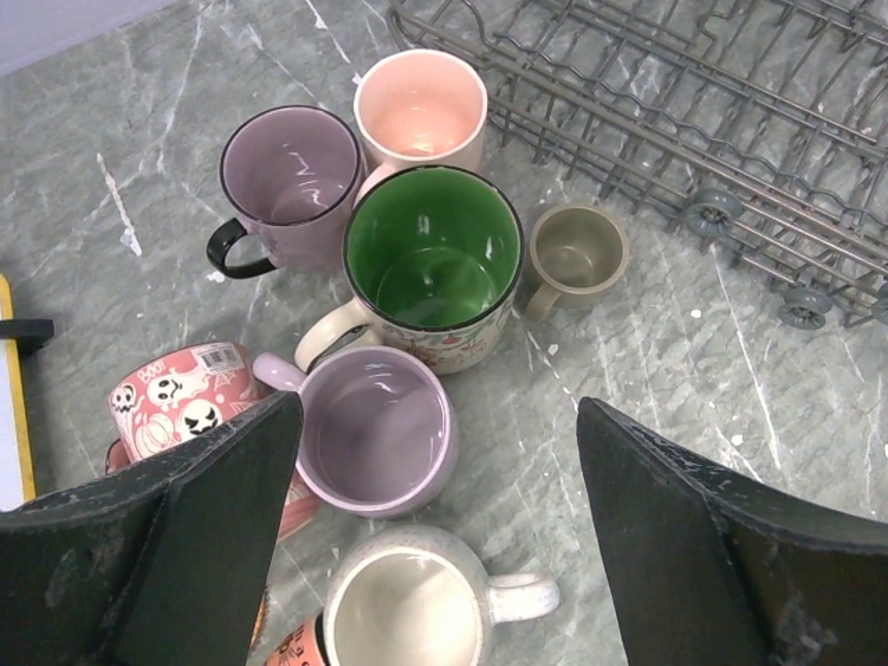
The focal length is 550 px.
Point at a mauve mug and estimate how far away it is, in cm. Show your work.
Pixel: (292, 181)
Edges: (276, 268), (300, 106)
Size in the image = sqrt((300 - 276)^2 + (268 - 106)^2) = 164 px
Actual size ≈ 11.2 cm
Distance = focal length * actual size / size in the image = 550 * 11.2 / 164 = 37.6 cm
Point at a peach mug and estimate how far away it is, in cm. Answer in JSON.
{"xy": [419, 111], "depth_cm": 39.3}
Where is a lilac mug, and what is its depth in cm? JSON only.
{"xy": [375, 430], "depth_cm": 38.0}
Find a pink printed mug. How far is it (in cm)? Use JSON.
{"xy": [181, 410], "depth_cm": 29.9}
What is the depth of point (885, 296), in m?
0.323
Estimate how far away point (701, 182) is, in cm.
42.9
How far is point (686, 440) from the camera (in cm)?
37.8
